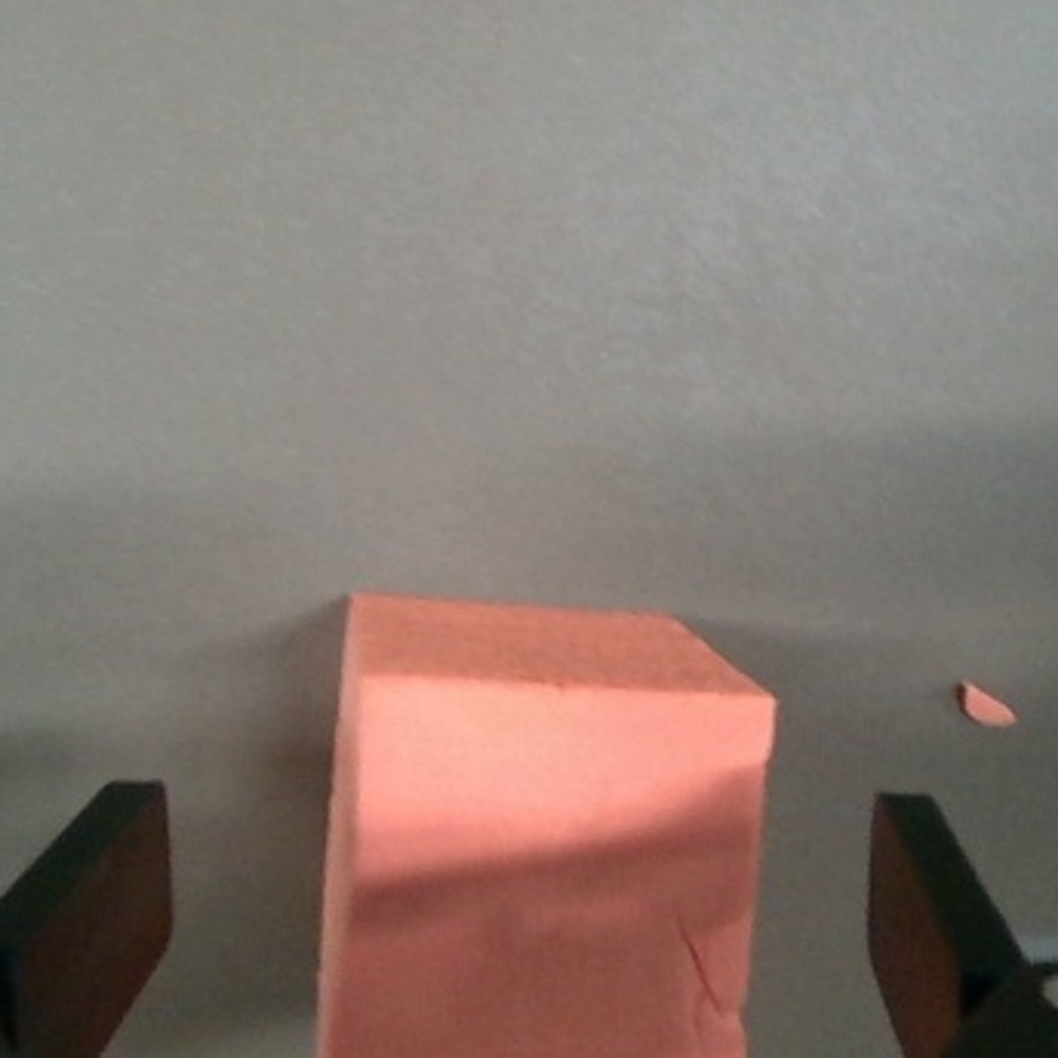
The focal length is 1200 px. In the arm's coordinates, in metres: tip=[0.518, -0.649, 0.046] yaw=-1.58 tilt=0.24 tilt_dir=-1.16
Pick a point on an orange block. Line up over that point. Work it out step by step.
Orange block: pixel (548, 773)
Going straight down, the gripper lands at: (522, 860)
Error right in the image ~ 0.001 m
Error up in the image ~ 0.017 m
Image right, in the arm's axes = (cos(yaw), sin(yaw)) = (cos(-1.58), sin(-1.58)) = (-0.009, -1.000)
Image up, in the arm's axes = (-sin(yaw), cos(yaw)) = (1.000, -0.009)
Move = error right * image right + error up * image up = 0.001 * (-0.009, -1.000) + 0.017 * (1.000, -0.009) = (0.017, -0.001) m
Target = tip + move = (0.518, -0.649) + (0.017, -0.001) = (0.535, -0.650) m
Length of the move = sqrt(0.017**2 + (-0.001)**2) = 0.017 m
Lined up to begin with (within 0.02 m)? 0.017 < 0.02, so yes
